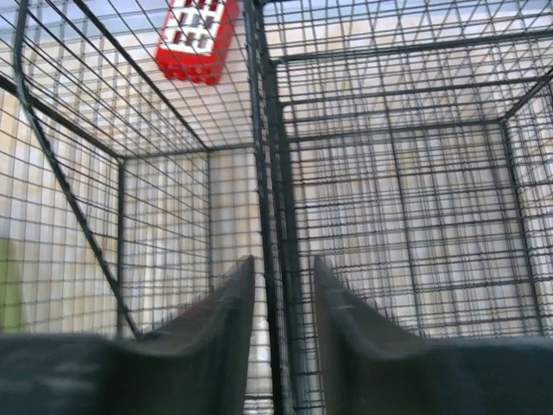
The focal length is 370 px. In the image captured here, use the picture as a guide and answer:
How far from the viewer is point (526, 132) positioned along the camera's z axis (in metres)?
0.366

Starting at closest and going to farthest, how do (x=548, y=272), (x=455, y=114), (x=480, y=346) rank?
(x=480, y=346) → (x=548, y=272) → (x=455, y=114)

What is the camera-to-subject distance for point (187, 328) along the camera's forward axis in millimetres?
77

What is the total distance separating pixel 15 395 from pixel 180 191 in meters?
0.376

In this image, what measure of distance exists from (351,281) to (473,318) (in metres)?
0.118

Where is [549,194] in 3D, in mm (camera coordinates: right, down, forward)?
(268, -13, 351)

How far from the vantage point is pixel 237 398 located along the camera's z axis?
0.088 metres

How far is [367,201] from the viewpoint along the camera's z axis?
37.3 cm

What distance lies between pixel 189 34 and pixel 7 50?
238mm

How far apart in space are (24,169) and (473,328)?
0.494 meters

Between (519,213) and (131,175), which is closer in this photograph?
(519,213)

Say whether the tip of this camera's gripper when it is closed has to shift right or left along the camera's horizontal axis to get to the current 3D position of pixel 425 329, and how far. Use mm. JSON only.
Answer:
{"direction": "right", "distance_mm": 136}

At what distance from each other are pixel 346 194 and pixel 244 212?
0.105 metres

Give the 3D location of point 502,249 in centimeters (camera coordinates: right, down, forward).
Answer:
(21.7, 4.0, 34.7)

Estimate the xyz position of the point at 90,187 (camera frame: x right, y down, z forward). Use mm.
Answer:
(-199, -22, 409)

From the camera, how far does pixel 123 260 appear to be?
388 millimetres

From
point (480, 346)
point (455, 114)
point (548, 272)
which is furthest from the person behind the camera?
point (455, 114)

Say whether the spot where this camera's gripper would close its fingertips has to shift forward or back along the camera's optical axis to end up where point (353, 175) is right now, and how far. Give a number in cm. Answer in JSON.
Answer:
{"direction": "forward", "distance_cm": 23.0}

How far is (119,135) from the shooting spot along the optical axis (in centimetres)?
41.7

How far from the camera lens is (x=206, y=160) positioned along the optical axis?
15.75 inches

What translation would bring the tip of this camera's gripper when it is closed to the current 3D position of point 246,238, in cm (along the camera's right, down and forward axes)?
(-3.3, 0.9, 23.0)

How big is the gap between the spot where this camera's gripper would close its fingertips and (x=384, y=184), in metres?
0.253

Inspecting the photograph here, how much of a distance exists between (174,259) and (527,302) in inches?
13.46

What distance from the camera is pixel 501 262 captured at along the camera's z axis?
34.5 centimetres

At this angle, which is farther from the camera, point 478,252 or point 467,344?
point 478,252

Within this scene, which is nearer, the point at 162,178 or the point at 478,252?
the point at 478,252

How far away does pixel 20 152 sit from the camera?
0.427 metres
